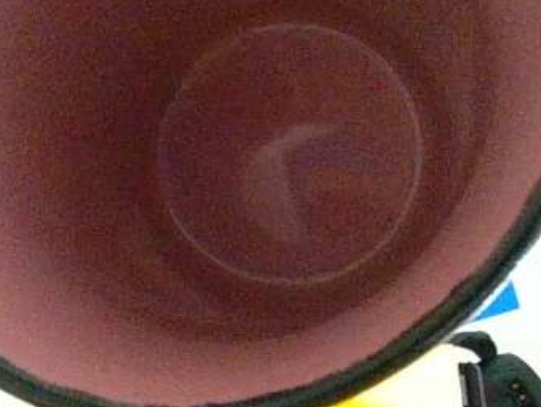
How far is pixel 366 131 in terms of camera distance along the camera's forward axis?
12.9 cm

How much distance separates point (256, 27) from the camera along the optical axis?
0.421ft

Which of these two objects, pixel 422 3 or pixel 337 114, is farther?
pixel 337 114

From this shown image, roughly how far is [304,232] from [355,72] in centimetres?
3.5

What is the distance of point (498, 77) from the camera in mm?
84

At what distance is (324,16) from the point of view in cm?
12.3

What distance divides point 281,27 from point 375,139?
0.03 m

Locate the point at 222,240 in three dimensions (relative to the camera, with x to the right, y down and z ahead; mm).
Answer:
(-11, 8, 136)

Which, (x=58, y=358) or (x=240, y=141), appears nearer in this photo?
(x=58, y=358)

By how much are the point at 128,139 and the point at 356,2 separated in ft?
0.17

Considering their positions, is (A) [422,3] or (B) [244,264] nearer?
(A) [422,3]

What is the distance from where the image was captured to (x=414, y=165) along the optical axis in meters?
0.12

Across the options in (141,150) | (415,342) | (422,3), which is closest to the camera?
(415,342)

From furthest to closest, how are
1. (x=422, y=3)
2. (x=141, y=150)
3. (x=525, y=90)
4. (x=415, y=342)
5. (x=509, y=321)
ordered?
(x=509, y=321) → (x=141, y=150) → (x=422, y=3) → (x=525, y=90) → (x=415, y=342)

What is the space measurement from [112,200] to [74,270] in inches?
1.17

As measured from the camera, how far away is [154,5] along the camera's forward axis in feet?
0.37

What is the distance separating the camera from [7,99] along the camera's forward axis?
0.09 m

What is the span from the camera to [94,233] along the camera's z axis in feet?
0.34

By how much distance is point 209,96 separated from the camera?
0.13 m

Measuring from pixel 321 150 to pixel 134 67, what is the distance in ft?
0.14

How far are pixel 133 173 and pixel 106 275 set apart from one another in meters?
0.04

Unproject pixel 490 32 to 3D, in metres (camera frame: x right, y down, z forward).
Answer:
(0.030, -0.023, 0.086)

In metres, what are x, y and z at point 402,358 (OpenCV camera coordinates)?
(0.011, 0.013, 0.054)
